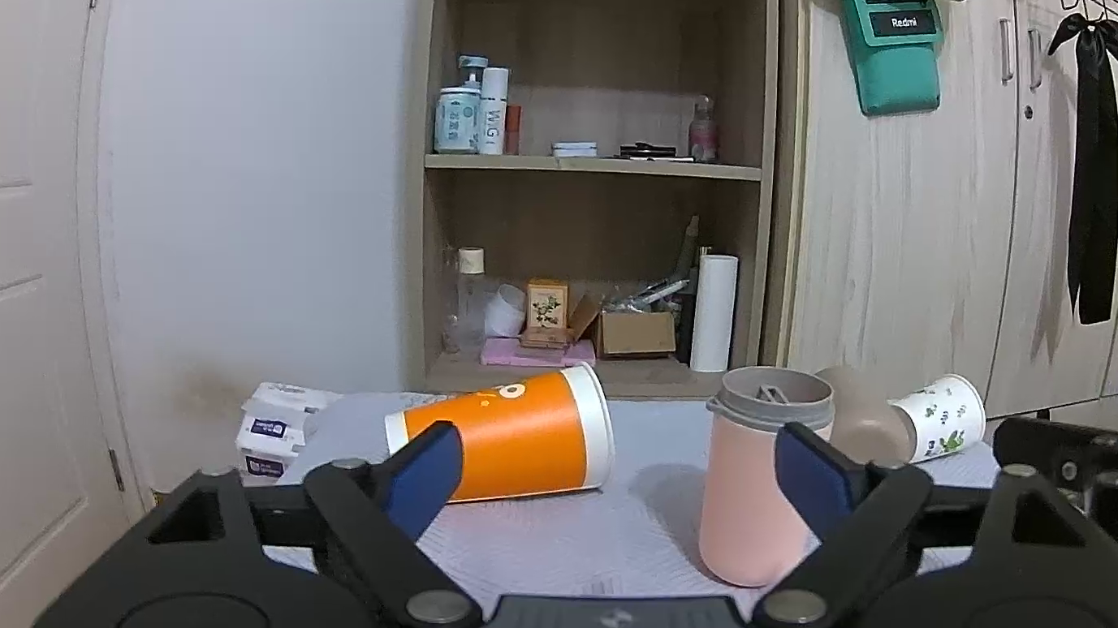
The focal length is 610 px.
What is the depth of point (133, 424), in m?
1.109
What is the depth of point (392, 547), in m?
0.071
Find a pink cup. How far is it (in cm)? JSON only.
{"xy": [751, 531], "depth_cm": 28.6}
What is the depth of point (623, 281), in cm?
108.7
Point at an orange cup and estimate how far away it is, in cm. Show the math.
Pixel: (539, 435)
Opposite edges: (489, 389), (513, 496)
Size in pixels = sqrt((513 - 489)^2 + (496 - 389)^2) = 110 px
Actual size: about 6.9 cm
Depth = focal length * actual size / size in pixels = 610 * 6.9 / 110 = 38.3 cm
